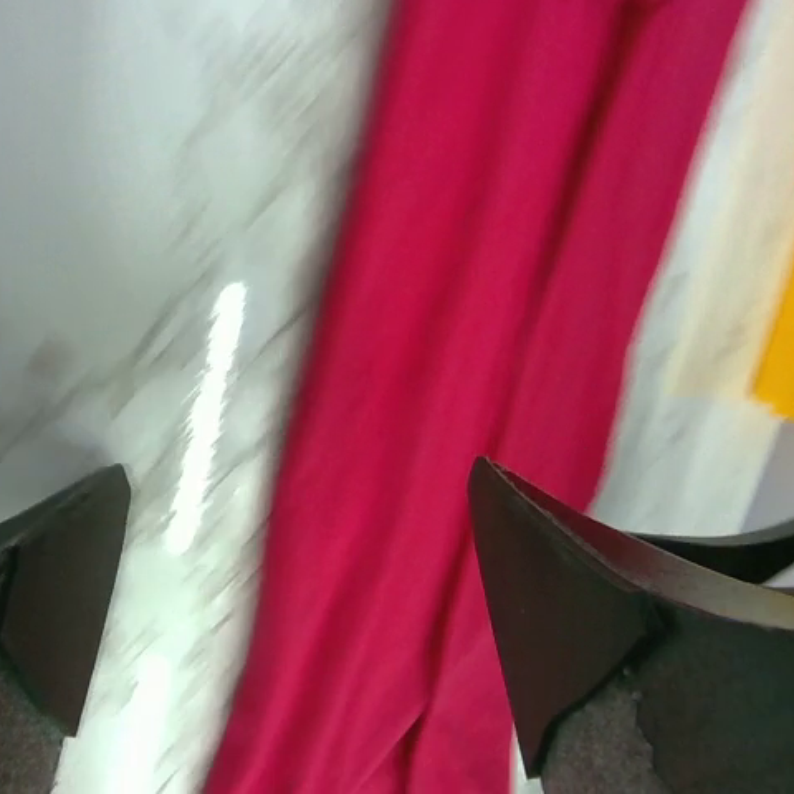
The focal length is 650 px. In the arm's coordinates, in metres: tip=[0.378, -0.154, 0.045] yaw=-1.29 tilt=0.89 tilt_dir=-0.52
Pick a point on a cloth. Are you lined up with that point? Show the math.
Cloth: pixel (533, 128)
Spot straight below the gripper: (208, 439)
Offset right in the picture: about 0.123 m
Offset up in the picture: about 0.083 m
Picture right, in the arm's axes = (cos(yaw), sin(yaw)) = (cos(-1.29), sin(-1.29)) = (0.277, -0.961)
Picture up, in the arm's axes = (-sin(yaw), cos(yaw)) = (0.961, 0.277)
Move = offset right * picture right + offset up * picture up = 0.123 * (0.277, -0.961) + 0.083 * (0.961, 0.277) = (0.114, -0.095) m
Goal = tip + move = (0.378, -0.154) + (0.114, -0.095) = (0.492, -0.249) m
Length of the move = sqrt(0.114^2 + (-0.095)^2) = 0.148 m
Lined up (within 0.02 m)? 0.148 >= 0.02, so no
